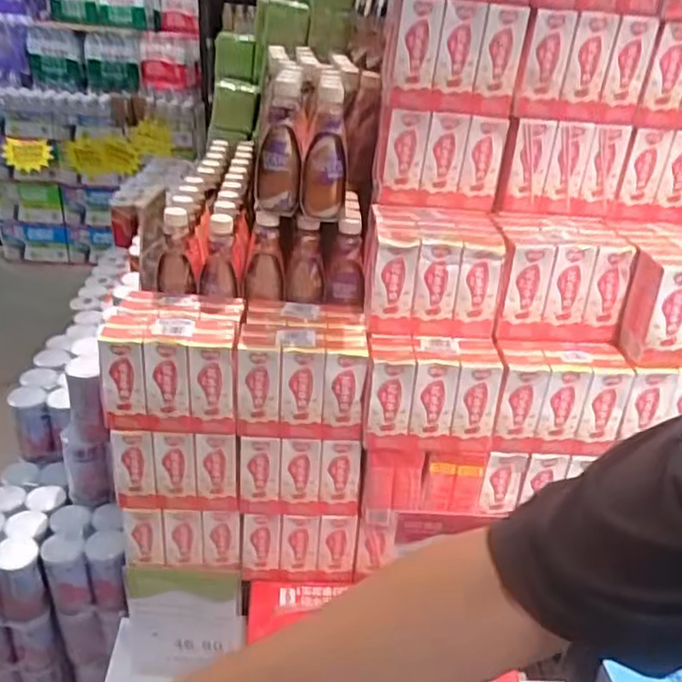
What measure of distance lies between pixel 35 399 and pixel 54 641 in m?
0.415

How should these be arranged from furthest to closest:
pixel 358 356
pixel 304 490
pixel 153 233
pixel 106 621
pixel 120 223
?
pixel 120 223
pixel 153 233
pixel 106 621
pixel 304 490
pixel 358 356

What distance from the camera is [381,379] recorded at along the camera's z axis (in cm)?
85.8

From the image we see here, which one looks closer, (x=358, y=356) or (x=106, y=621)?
(x=358, y=356)

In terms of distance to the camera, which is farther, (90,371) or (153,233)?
(153,233)

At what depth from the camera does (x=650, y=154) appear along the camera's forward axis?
0.982 metres

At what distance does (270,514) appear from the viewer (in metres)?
0.959

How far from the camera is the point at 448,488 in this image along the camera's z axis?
92.8cm

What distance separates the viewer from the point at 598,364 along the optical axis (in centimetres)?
87.1

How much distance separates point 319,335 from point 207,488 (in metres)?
0.273

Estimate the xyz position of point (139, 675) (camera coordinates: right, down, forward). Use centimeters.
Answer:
(-28.7, 47.6, 91.4)

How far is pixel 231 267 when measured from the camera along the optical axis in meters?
0.964

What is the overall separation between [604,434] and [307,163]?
536mm

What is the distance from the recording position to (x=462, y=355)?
0.869 metres

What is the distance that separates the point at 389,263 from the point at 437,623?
57.9 centimetres

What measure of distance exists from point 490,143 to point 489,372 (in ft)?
1.105

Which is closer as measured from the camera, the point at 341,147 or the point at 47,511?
the point at 341,147

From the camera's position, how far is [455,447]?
2.947ft

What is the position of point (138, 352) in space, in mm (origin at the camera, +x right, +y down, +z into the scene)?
(-253, 15, 836)

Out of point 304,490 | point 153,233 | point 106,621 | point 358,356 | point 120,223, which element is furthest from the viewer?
point 120,223

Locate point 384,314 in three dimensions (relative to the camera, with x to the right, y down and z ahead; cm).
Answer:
(5.8, -3.5, 90.3)

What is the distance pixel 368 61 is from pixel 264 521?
778 mm

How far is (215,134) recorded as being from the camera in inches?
57.33
